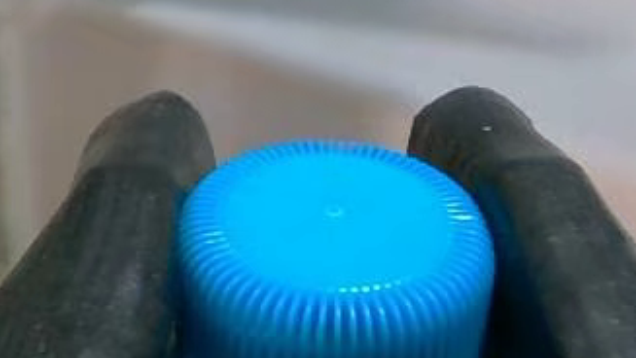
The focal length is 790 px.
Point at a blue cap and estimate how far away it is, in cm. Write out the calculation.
Pixel: (335, 261)
Edges: (183, 302), (487, 302)
Size in the image = 487 - 183 = 304 px
True size: about 2.6 cm
Depth = focal length * true size / size in the image = 790 * 2.6 / 304 = 6.8 cm
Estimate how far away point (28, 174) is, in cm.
34.1
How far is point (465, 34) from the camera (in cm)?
26.5
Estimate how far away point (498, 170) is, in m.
0.08
